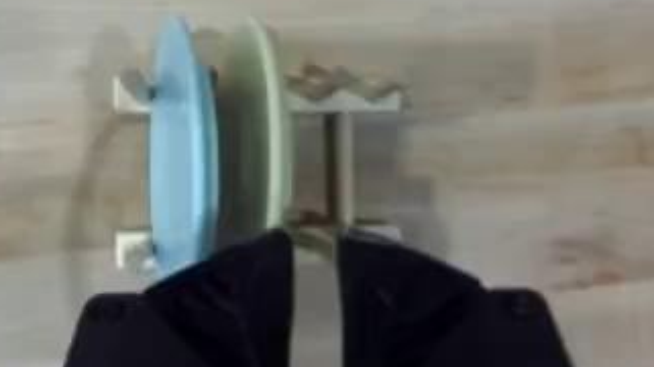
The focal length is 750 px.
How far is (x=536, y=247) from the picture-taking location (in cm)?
36.5

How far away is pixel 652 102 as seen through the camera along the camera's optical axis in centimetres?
37.4

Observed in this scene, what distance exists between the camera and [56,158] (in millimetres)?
328

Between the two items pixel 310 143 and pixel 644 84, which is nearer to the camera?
pixel 310 143

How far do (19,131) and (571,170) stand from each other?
25.8 centimetres

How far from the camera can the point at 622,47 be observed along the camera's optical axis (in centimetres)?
37.1

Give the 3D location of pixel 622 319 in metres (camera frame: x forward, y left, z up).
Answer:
(0.372, -0.146, -0.067)

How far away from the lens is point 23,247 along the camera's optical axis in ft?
1.069

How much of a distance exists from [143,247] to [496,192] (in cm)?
16.7

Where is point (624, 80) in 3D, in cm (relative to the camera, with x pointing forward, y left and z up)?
(37.1, -14.6, 5.1)

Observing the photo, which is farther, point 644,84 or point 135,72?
point 644,84

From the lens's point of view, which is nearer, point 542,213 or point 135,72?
point 135,72

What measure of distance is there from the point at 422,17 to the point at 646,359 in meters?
0.203

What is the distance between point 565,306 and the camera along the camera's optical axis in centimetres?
36.7

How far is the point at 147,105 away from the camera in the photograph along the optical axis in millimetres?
315

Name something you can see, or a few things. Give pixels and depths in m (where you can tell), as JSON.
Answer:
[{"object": "whitish-blue plate", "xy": [182, 143]}, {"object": "light-wood rack", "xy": [349, 94], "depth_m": 0.333}, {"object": "cream-yellow plate", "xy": [257, 133]}]

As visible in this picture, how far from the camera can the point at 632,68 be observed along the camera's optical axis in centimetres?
37.1

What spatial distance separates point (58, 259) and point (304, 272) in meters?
0.111
